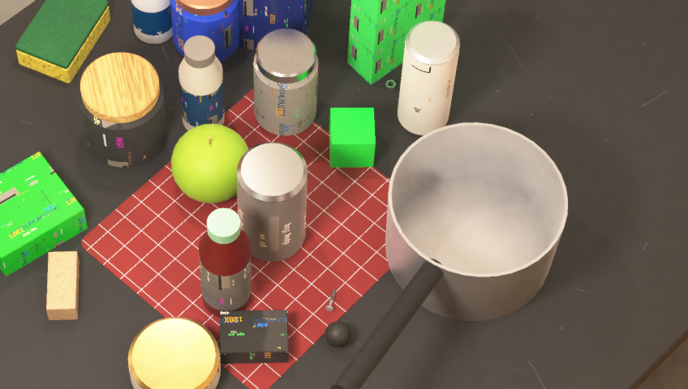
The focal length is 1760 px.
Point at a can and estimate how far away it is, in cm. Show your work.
Position in the image: (427, 76)
Opposite edges: (402, 74), (454, 82)
Span in pixels = sqrt((454 - 402)**2 + (82 - 74)**2) = 53 px
True span ~ 5.2 cm
Depth = focal length * true span / span in pixels = 1760 * 5.2 / 53 = 172.7 cm
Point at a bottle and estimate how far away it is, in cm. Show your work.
Position in the image: (225, 263)
Opposite edges: (200, 263), (250, 262)
Span in pixels = sqrt((250 - 200)**2 + (263 - 262)**2) = 50 px
True span ~ 4.6 cm
Depth = focal length * true span / span in pixels = 1760 * 4.6 / 50 = 161.9 cm
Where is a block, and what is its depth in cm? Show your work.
Position in the image: (351, 137)
Opposite edges: (352, 108), (352, 166)
Span in pixels = 166 - 108 = 58 px
True span ~ 5.9 cm
Depth = focal length * true span / span in pixels = 1760 * 5.9 / 58 = 179.0 cm
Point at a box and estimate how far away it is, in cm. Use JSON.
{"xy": [35, 213], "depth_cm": 169.6}
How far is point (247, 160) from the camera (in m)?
1.637
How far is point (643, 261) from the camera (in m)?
1.738
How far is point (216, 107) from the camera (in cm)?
175.9
